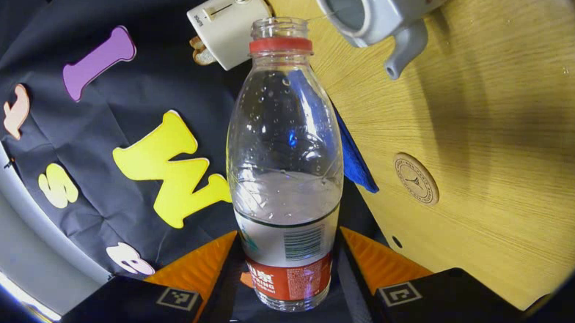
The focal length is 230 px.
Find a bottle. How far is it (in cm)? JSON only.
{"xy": [285, 160], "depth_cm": 9.5}
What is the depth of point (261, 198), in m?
0.097
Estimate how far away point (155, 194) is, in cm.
59.3
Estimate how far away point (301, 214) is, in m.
0.098
